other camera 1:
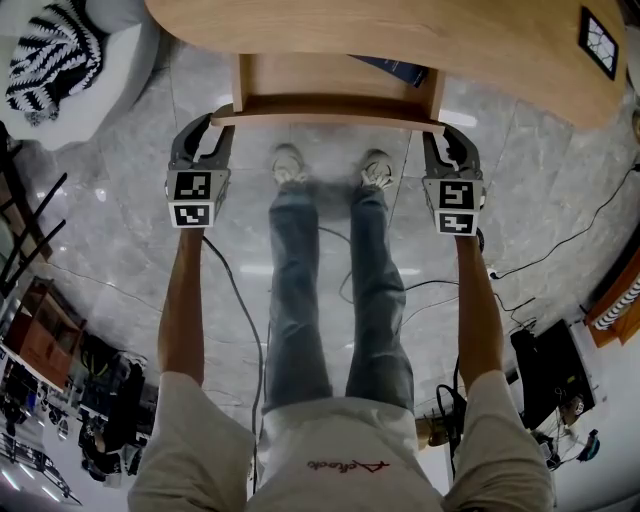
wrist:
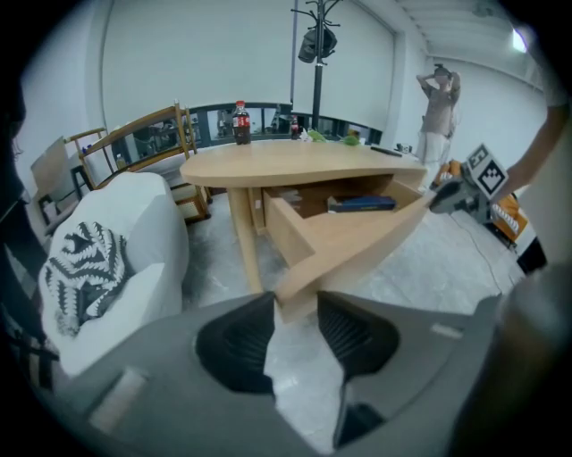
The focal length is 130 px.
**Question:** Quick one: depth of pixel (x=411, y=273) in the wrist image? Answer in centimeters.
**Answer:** 52.4

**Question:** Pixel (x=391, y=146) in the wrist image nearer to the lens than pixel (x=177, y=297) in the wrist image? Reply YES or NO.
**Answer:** NO

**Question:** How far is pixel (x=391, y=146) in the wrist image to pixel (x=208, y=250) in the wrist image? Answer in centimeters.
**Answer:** 279.0

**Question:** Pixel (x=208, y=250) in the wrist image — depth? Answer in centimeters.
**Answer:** 59.9

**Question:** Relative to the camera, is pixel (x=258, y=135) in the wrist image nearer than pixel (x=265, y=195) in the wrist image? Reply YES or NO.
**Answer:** NO

